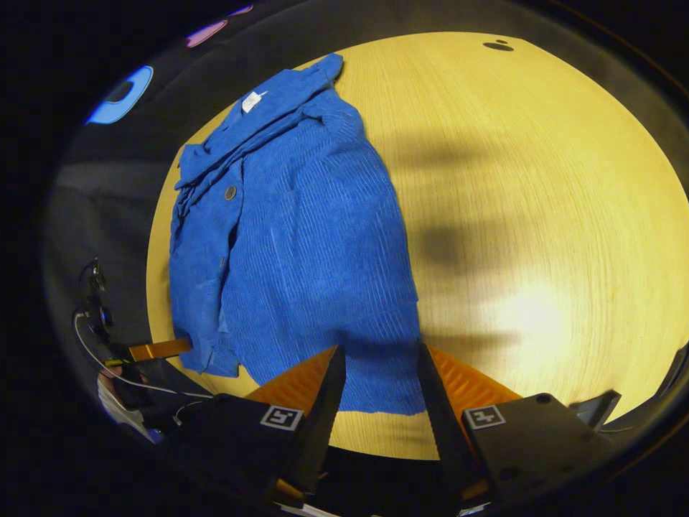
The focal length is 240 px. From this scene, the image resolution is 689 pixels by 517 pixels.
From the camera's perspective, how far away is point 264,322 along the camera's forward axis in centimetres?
20.6

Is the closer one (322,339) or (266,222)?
(322,339)

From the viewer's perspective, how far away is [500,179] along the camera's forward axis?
13.6cm

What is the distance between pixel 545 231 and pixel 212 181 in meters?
0.428

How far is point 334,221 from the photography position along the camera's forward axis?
188 mm

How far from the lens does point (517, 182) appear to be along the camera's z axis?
0.130m

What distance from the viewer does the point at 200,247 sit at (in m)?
0.294

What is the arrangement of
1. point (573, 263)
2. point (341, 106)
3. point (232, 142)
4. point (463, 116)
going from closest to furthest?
point (573, 263)
point (463, 116)
point (341, 106)
point (232, 142)

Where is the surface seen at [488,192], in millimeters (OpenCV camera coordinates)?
(105, -58, 140)

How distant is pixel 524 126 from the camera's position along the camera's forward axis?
129 millimetres

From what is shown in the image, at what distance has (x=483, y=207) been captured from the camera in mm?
141

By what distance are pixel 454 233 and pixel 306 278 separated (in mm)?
124

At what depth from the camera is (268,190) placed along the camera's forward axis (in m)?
0.241

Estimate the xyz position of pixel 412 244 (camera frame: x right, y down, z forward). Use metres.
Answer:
(0.050, -0.012, 0.163)

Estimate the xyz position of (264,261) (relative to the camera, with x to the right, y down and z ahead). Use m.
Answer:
(-0.079, 0.002, 0.216)

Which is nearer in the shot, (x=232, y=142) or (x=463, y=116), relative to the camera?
(x=463, y=116)

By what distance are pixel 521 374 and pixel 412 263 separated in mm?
129

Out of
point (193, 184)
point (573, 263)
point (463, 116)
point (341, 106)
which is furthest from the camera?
point (193, 184)

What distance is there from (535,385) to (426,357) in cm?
9.9

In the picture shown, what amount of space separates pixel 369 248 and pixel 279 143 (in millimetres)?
214

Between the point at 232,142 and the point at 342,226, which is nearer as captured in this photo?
the point at 342,226

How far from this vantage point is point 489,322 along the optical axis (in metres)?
0.127

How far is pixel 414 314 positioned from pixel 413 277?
0.098 feet
